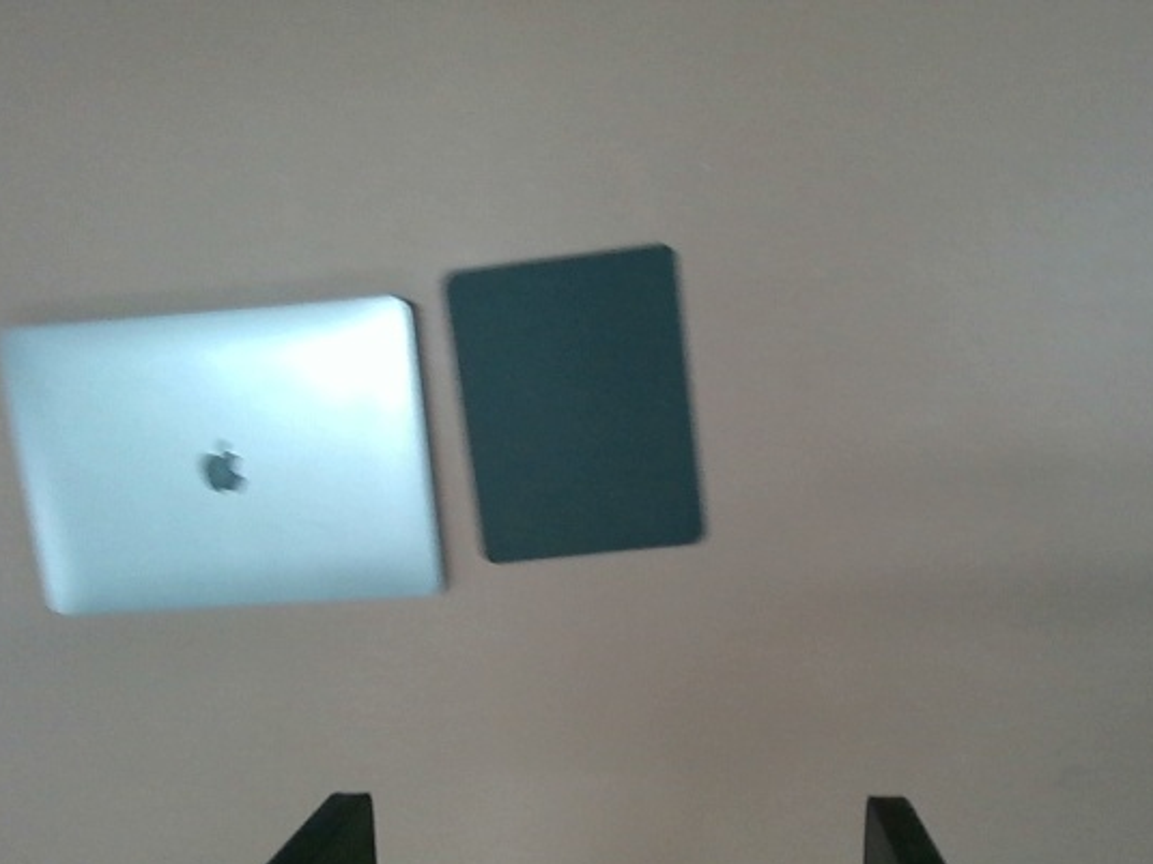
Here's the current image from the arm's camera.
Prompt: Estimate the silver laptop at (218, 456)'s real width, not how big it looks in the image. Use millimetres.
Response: 212

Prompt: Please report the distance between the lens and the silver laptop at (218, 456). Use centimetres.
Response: 59.8

